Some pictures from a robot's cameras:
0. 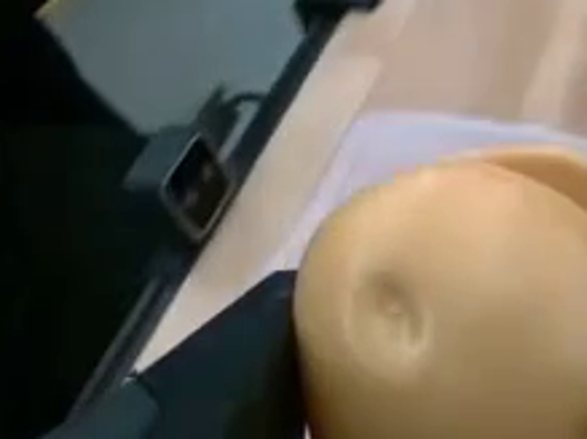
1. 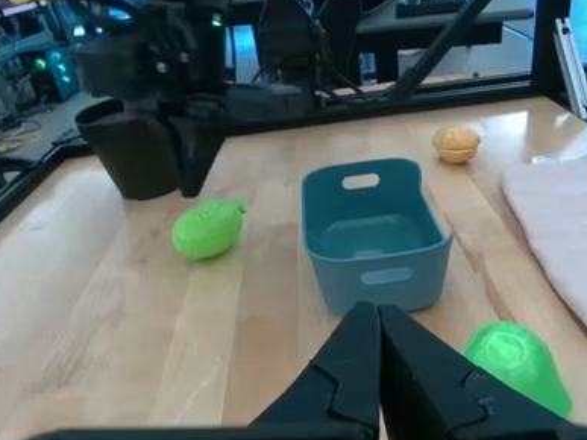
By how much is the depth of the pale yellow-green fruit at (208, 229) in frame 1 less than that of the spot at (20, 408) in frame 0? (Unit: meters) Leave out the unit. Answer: 0.359
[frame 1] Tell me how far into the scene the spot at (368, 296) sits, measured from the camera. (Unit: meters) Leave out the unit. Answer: 0.334
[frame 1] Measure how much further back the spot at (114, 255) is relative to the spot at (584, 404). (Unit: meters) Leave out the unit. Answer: 0.237
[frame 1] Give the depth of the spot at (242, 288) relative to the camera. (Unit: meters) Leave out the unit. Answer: 0.409
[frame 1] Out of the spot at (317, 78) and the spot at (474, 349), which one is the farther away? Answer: spot at (317, 78)
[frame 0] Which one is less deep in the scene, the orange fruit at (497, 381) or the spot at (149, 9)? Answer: orange fruit at (497, 381)
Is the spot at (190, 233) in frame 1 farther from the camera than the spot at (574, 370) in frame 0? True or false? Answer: True
